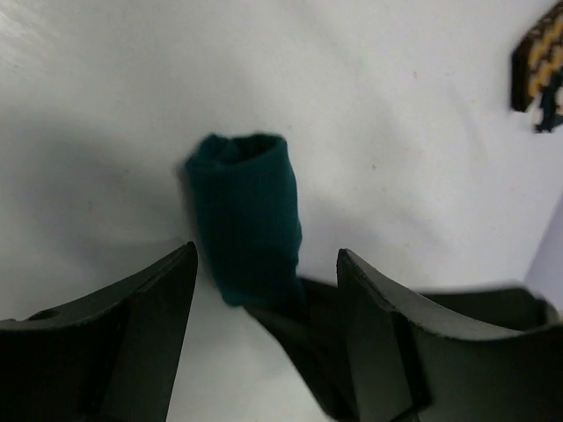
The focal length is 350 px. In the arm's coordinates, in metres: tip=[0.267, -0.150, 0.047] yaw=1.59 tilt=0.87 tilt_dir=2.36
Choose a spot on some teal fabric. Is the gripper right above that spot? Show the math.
Teal fabric: pixel (243, 185)
Going straight down, the gripper lands at: (250, 245)
Error right in the image ≈ -0.002 m
Error up in the image ≈ 0.029 m
Image right, in the arm's axes = (cos(yaw), sin(yaw)) = (cos(1.59), sin(1.59)) = (-0.019, 1.000)
Image up, in the arm's axes = (-sin(yaw), cos(yaw)) = (-1.000, -0.019)
Move = error right × image right + error up × image up = -0.002 × (-0.019, 1.000) + 0.029 × (-1.000, -0.019) = (-0.029, -0.003) m
Target = tip + move = (0.267, -0.150) + (-0.029, -0.003) = (0.238, -0.153) m
Length of the move = √((-0.029)² + (-0.003)²) = 0.029 m
Lined up (within 0.02 m)? 0.029 ≥ 0.02, so no
